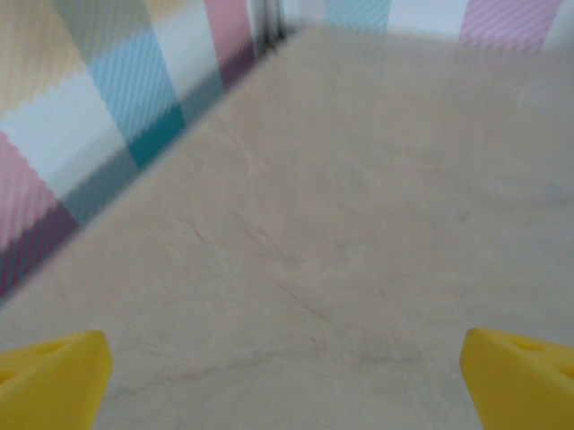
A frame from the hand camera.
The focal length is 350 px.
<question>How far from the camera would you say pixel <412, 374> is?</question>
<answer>That's 0.186 metres.</answer>
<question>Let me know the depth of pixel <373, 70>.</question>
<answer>0.395 metres.</answer>
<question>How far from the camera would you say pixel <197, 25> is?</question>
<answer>Around 0.419 metres.</answer>
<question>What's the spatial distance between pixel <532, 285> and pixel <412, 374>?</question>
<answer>About 0.097 metres.</answer>
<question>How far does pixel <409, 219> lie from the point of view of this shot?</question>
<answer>0.253 metres.</answer>
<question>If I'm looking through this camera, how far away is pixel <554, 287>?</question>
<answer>Pixel <554, 287> sits about 0.210 metres away.</answer>
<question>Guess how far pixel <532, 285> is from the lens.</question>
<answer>Depth: 0.212 metres.</answer>
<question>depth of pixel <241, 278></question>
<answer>About 0.235 metres.</answer>
